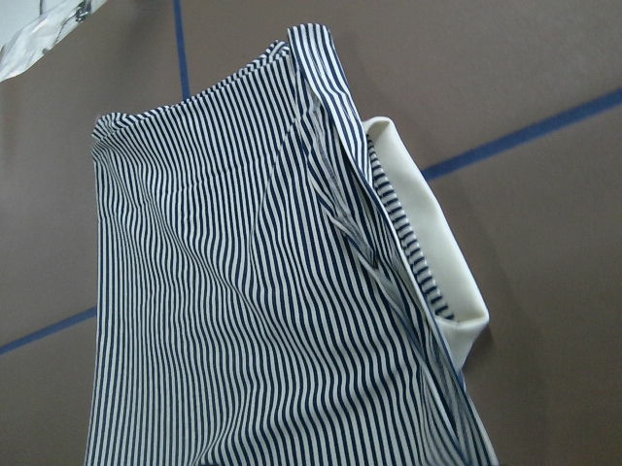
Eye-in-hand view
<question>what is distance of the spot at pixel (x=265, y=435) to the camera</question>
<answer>31.1 centimetres</answer>
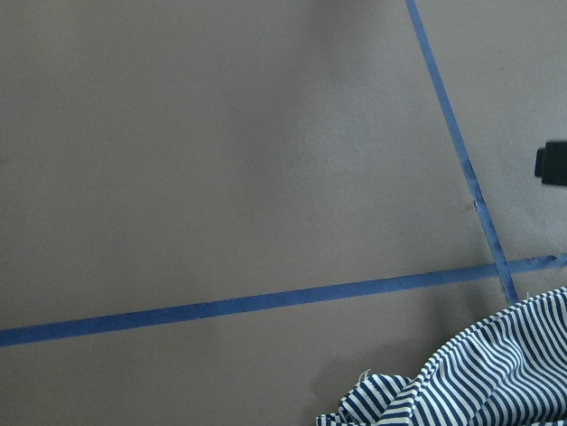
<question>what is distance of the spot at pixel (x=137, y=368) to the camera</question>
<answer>25.9 centimetres</answer>
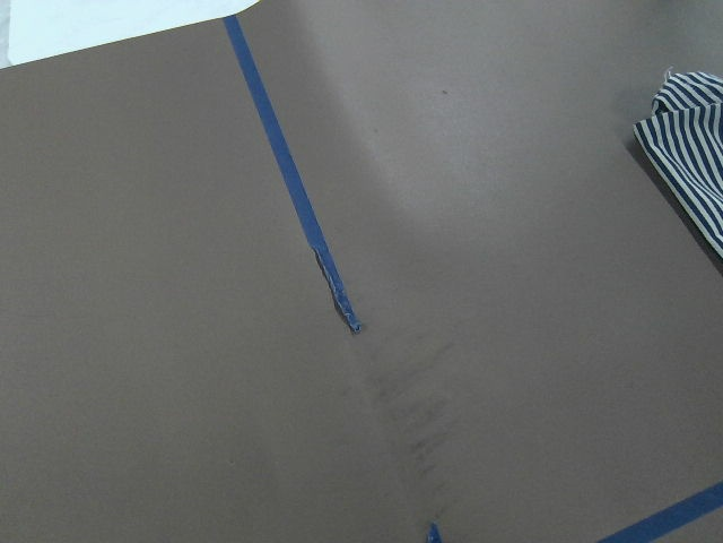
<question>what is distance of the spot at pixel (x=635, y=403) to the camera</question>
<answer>28.7 centimetres</answer>
